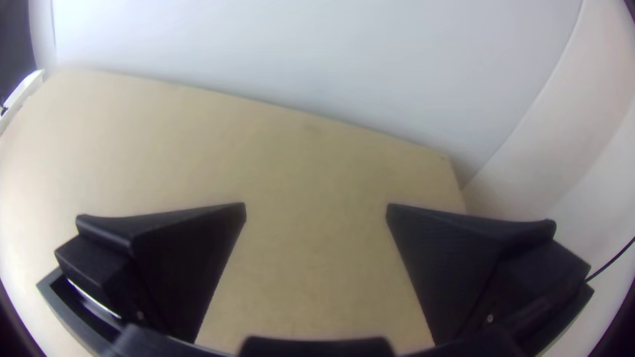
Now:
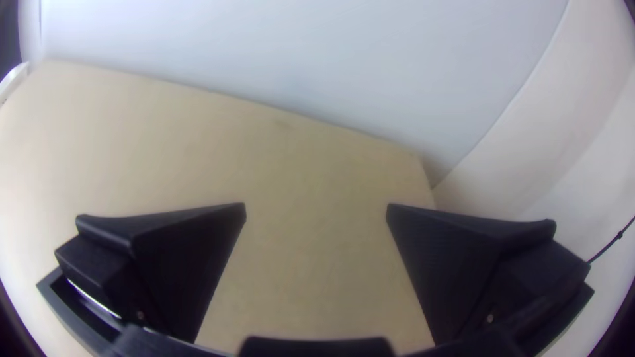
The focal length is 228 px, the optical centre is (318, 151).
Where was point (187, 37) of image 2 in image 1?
[208, 41]
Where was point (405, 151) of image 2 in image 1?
[434, 154]
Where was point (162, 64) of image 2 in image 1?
[183, 68]
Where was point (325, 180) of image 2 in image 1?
[357, 185]
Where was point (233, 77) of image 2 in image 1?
[258, 81]
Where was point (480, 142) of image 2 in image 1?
[505, 143]
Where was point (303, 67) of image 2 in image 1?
[330, 70]
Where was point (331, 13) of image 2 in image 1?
[356, 14]
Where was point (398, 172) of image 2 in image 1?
[428, 176]
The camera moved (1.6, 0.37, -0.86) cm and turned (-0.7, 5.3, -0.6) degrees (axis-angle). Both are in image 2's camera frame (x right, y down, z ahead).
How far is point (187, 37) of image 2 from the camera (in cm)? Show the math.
In image 1: (208, 41)
Lens distortion: too large to triangulate
Estimated depth ≈ 41.7 cm
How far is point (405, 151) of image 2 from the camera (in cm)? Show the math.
In image 1: (434, 154)
Lens distortion: too large to triangulate
Estimated depth ≈ 47.6 cm
